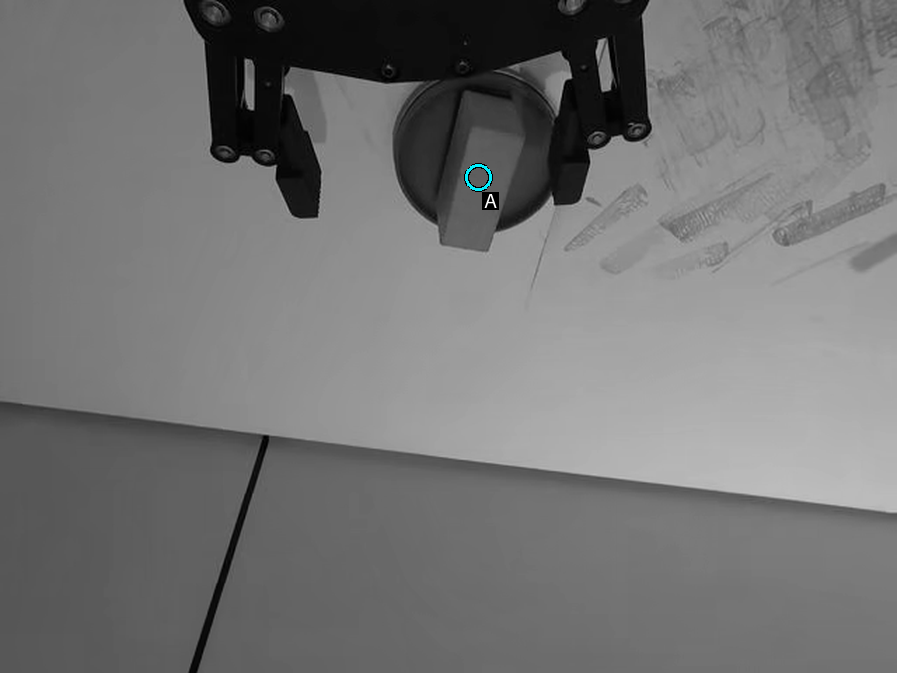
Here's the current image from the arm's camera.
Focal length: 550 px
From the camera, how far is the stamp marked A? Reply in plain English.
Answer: Around 7 inches.
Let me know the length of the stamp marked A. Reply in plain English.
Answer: About 2 inches, I think.
